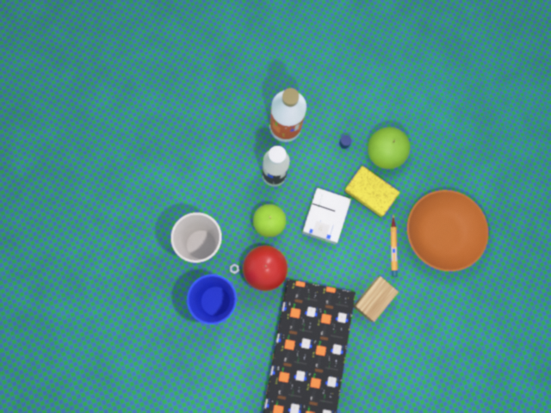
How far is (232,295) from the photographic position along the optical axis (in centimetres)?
103.7

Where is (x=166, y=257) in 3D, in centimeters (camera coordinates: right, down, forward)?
(-20.9, 9.8, 110.7)

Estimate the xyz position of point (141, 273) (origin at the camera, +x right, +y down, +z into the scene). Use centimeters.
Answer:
(-25.5, 12.7, 109.9)

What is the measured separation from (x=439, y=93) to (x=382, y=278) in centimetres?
41.1

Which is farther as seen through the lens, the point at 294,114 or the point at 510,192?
the point at 510,192

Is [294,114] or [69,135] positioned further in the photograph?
[69,135]

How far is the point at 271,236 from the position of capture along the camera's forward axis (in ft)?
3.569

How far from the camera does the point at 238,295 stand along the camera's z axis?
1.098 meters

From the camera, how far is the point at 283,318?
1.050 m

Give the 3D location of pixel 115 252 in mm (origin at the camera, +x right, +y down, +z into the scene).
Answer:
(-306, 88, 1105)

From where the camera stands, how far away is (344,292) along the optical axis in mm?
1064

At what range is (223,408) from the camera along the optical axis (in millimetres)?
1057

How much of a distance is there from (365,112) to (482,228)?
0.326 m

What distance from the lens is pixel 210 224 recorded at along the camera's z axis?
105.6 cm

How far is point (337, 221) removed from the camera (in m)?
1.102

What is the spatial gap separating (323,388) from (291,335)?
0.109 metres

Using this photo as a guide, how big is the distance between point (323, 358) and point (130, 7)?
809 millimetres

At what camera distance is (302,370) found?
103.4 cm

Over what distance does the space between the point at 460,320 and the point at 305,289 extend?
1.015 ft

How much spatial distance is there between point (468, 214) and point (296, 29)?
518 millimetres
